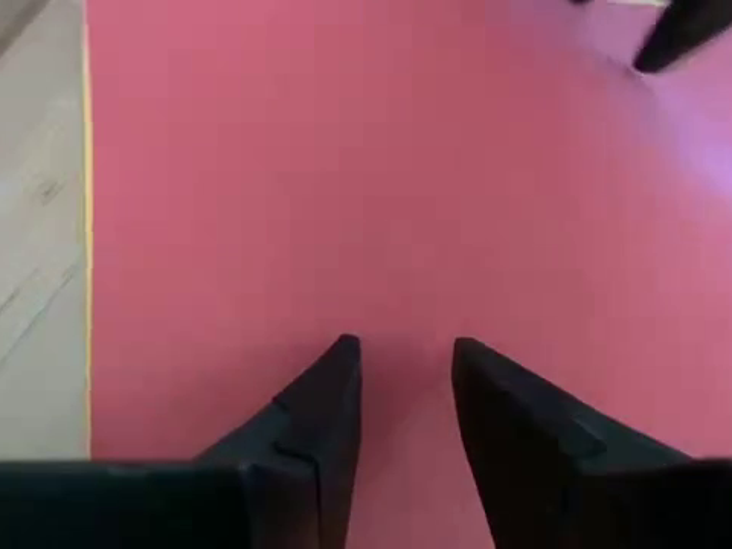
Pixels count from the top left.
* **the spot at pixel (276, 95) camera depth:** 13.2 cm.
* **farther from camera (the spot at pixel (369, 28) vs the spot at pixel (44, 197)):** The spot at pixel (369, 28).
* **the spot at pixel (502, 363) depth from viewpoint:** 8.9 cm.
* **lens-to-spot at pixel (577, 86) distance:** 16.1 cm.
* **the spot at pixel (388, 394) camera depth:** 12.3 cm.
